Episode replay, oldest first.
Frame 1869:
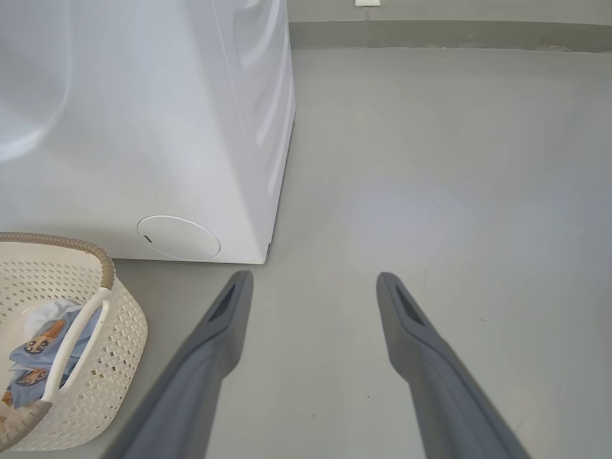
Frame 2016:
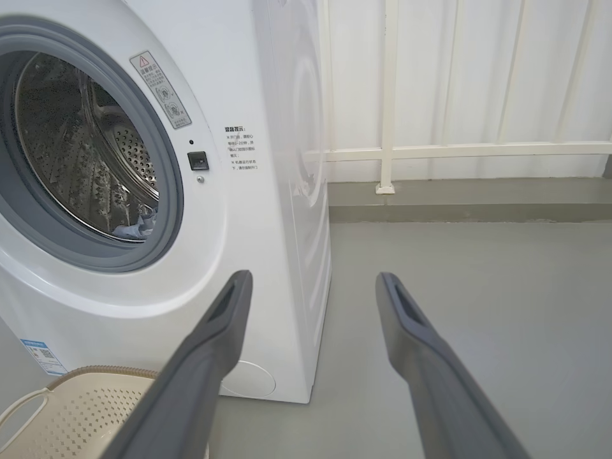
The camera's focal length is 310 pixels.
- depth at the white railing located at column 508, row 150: 102.6cm.
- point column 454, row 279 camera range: 82.7cm.
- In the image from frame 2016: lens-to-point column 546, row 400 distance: 52.7cm.
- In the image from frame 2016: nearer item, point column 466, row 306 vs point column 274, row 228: Point column 274, row 228.
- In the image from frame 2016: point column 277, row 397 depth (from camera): 54.6cm.
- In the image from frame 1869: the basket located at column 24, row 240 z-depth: 36.3cm.
